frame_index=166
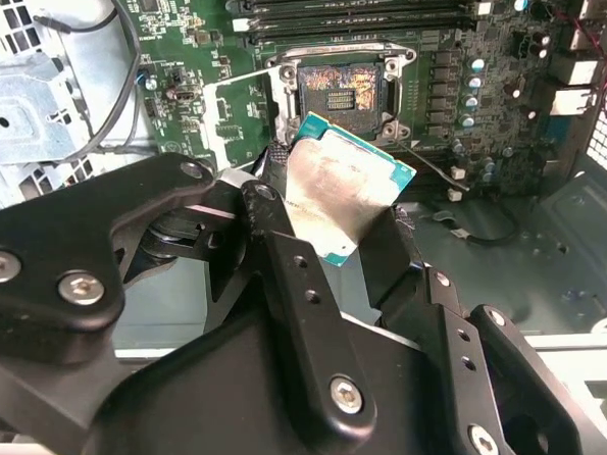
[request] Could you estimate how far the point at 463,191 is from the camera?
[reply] 33.1 cm
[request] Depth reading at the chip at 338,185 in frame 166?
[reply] 14.3 cm
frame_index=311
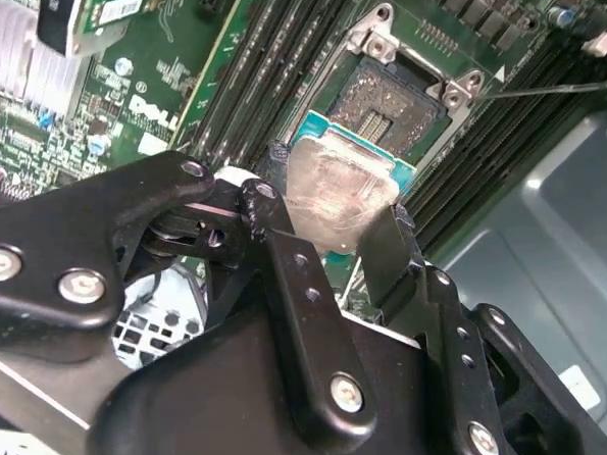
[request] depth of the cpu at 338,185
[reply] 14.4 cm
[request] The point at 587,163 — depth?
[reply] 20.0 cm
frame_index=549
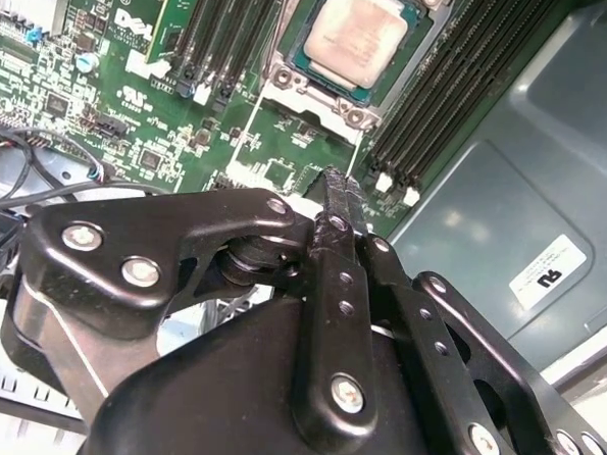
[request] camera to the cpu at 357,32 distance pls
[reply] 20.1 cm
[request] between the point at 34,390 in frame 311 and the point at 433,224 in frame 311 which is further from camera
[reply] the point at 433,224 in frame 311
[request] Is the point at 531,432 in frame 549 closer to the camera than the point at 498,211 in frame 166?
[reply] yes
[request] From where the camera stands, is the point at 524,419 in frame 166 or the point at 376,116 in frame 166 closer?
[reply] the point at 524,419 in frame 166
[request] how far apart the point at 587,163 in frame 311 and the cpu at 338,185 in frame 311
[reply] 14.3 cm
